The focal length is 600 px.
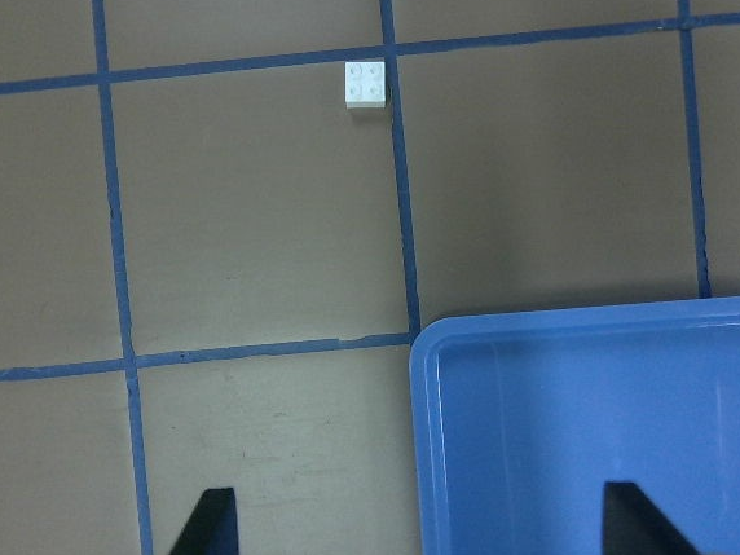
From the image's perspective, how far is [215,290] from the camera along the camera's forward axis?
502 mm

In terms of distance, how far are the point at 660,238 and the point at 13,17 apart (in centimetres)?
57.1

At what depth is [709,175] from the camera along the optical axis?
49.4 cm

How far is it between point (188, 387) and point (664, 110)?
45.6cm

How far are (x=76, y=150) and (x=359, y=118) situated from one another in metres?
0.238

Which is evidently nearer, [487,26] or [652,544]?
[652,544]

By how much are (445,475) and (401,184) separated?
0.244 metres

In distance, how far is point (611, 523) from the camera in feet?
0.458

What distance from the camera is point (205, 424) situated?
0.502m

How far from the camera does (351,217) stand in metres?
0.500

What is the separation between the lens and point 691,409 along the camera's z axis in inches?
19.39

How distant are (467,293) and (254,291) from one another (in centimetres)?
17.8

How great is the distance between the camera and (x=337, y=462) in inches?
19.69

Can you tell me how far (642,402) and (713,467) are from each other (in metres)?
0.079

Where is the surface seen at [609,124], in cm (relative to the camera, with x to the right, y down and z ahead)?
(19.7, -12.6, 49.6)

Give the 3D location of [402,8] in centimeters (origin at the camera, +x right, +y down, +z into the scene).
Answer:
(2.7, -22.3, 49.8)

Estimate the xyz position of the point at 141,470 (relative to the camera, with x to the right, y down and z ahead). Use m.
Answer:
(-0.192, 0.162, 0.503)

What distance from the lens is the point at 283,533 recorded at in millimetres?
501

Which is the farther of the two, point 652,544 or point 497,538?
point 497,538

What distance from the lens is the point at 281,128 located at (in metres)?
0.500
